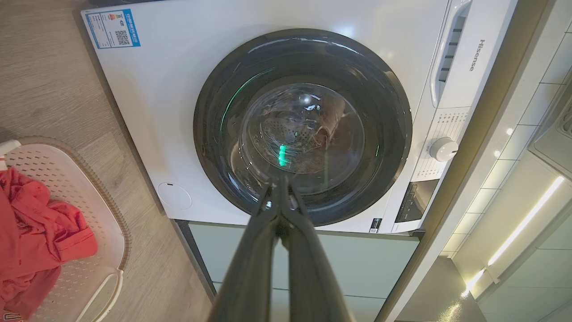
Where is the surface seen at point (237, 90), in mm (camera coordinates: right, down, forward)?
(-98, -131, 443)

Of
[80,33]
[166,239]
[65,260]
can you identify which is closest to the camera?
[65,260]

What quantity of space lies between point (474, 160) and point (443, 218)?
197mm

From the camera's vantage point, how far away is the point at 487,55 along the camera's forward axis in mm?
364

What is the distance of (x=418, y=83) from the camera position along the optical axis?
0.401 metres

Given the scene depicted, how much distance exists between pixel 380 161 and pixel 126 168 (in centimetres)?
65.8

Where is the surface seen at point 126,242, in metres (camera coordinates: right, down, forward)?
(-0.306, 0.168, 0.411)

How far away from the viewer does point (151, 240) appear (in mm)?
695

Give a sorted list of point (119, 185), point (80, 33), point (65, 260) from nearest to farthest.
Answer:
point (65, 260) → point (80, 33) → point (119, 185)

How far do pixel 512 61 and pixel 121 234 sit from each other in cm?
77.7

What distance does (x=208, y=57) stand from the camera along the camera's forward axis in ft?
1.413

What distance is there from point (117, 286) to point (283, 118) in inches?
17.78

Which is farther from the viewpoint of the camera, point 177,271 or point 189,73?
point 177,271

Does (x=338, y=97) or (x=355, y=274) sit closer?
(x=338, y=97)

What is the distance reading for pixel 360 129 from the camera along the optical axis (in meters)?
0.481

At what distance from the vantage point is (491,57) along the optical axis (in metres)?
0.364

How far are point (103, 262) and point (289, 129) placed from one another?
0.455 meters

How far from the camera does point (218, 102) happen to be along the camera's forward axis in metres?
0.453

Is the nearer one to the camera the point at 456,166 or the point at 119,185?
the point at 456,166

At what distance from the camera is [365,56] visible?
0.365 metres

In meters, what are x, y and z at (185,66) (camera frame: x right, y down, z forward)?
(-0.207, -0.182, 0.447)

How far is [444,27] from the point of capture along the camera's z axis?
1.153 feet

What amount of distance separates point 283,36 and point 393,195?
17.85 inches
